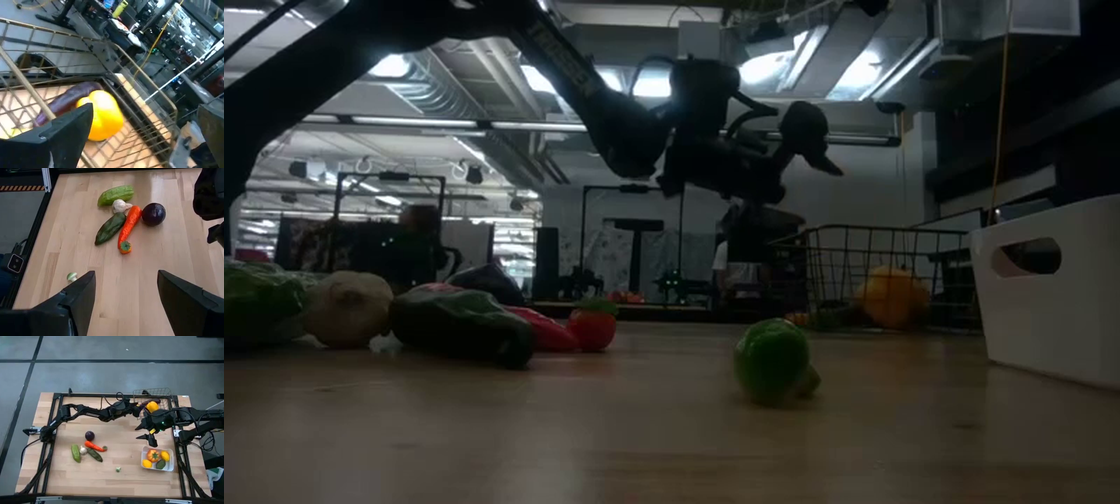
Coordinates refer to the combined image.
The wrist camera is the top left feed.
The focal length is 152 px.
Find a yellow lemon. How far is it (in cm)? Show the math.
Position in the image: (103, 114)
Endpoints: (91, 92), (110, 138)
Span in pixels = sqrt((110 - 91)^2 + (138 - 92)^2) = 50 px
True span: about 8.1 cm
Depth = focal length * true span / span in pixels = 152 * 8.1 / 50 = 24.6 cm
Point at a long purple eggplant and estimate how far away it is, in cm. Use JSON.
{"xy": [70, 100], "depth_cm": 24.9}
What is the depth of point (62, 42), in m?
2.153
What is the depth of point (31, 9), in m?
2.229
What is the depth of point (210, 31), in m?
2.786
